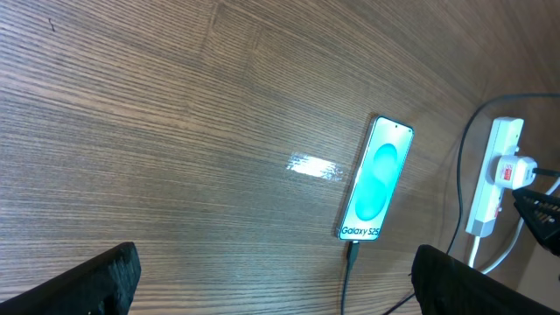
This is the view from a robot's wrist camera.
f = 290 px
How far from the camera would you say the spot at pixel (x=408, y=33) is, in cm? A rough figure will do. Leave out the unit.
30
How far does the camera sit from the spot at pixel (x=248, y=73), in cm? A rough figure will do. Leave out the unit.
22
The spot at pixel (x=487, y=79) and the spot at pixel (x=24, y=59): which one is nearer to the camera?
spot at pixel (x=24, y=59)
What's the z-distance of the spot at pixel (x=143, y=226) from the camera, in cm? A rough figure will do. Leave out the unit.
21
